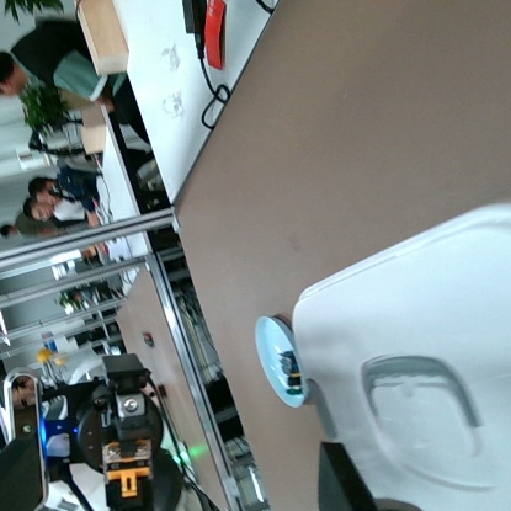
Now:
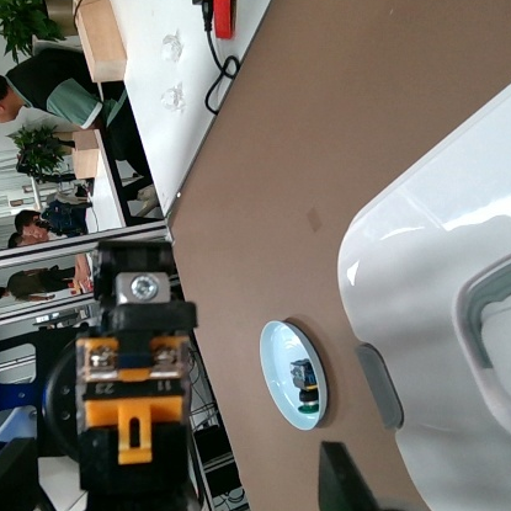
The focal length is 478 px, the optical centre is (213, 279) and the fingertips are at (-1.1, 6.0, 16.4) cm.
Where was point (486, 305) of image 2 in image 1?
[375, 379]
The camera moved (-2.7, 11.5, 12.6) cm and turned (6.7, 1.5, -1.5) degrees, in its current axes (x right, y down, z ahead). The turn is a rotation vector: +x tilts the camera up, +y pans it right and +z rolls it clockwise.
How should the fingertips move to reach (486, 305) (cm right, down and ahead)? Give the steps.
In image 1: (375, 379)
Lens distortion: small
With the camera's turn undone = (375, 379) rotated by (-6.7, -1.5, 1.5) degrees = (363, 442)
Disparity in y = 442 - 305 = 137 px
Pixels from centre = 442 - 279 = 163 px
Depth = (focal length * move down - pixels from centre * move ahead) / disparity = (478 * 11.5 - 163 * 12.6) / 137 = (5497 - 2053.8) / 137 = 3443.2 / 137 = 25.1 cm
Right of the camera = (x - centre x) * depth / focal length = (486 - 213) * 25.1 / 478 = 14.3 cm
Down from the camera = (y - centre y) * depth / focal length = (305 - 279) * 25.1 / 478 = 1.4 cm
From the fingertips = (right, down, depth) - fingertips = (14.3, 1.4, 25.1) - (-1.1, 6.0, 16.4) = (15.4, -4.6, 8.7) cm
Would closing now pinch that exact spot? no
